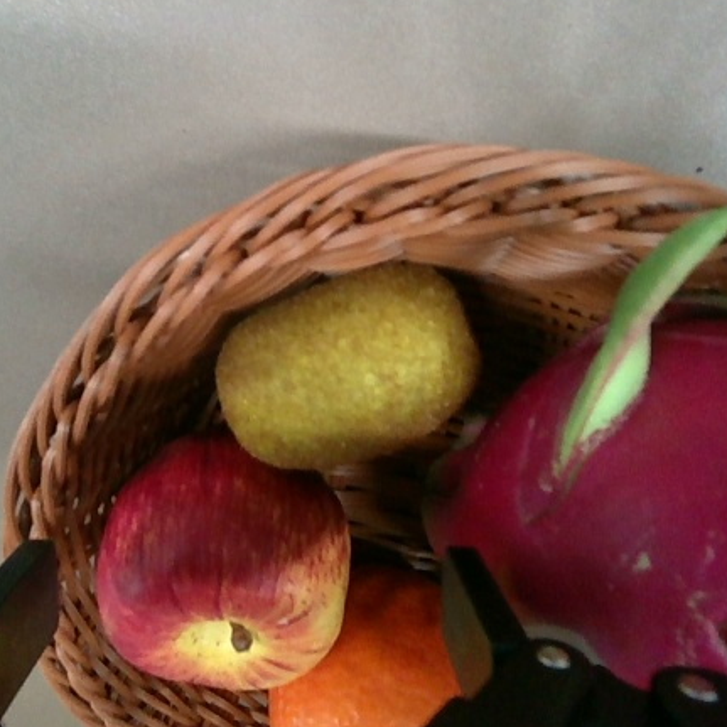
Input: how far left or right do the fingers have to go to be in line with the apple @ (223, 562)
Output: Left: 0.7 centimeters
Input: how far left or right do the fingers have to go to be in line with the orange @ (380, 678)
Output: Right: 3.5 centimeters
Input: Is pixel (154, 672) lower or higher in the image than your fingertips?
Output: Lower
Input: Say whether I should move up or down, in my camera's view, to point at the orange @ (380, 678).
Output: Down
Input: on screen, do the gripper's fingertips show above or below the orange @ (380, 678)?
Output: Above
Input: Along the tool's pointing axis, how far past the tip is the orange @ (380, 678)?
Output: Approx. 1.7 centimeters
